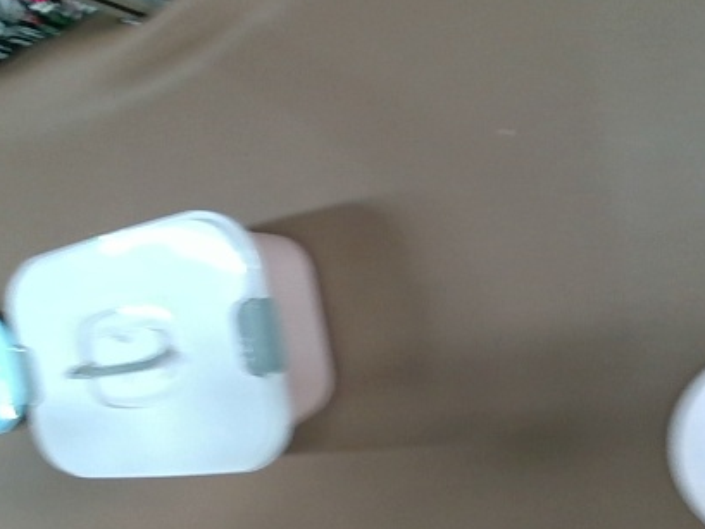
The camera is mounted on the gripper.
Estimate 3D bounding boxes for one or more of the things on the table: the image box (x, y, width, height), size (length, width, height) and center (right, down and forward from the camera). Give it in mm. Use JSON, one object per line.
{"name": "white plastic container", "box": [5, 212, 328, 265], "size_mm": [329, 237, 159], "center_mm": [-177, 84, 699]}

